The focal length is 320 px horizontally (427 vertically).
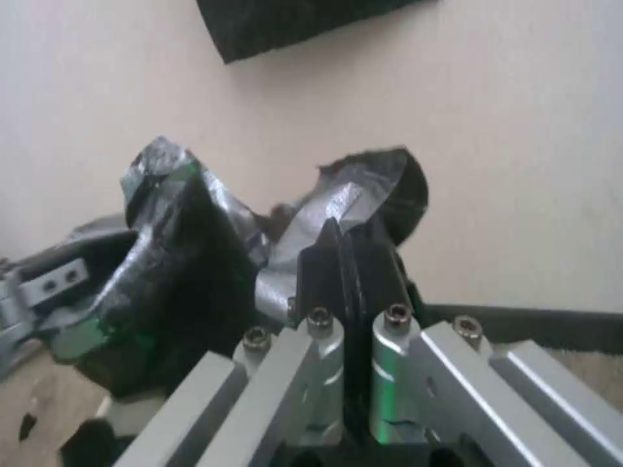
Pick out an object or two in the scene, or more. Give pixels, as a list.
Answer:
- bag [363,189]

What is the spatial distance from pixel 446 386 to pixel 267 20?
0.379m

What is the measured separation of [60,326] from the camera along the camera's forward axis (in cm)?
17.2

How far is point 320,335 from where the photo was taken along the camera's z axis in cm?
9.0

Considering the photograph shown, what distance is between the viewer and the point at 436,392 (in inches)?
3.01

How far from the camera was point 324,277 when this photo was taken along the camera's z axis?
113 millimetres

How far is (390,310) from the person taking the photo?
0.093 m

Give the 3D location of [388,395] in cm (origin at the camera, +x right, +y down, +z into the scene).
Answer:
(2.2, 3.6, 9.3)

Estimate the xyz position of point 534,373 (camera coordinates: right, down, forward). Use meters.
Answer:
(0.049, 0.023, 0.069)

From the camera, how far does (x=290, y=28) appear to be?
0.374 metres

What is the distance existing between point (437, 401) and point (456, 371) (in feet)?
0.037

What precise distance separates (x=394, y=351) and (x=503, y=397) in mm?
30

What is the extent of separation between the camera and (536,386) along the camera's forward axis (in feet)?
0.223

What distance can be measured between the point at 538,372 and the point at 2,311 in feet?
0.780

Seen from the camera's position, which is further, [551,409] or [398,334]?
[398,334]

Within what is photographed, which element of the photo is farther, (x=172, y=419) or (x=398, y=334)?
(x=398, y=334)

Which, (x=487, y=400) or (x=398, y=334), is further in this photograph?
(x=398, y=334)

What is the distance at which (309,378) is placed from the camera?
0.264 ft
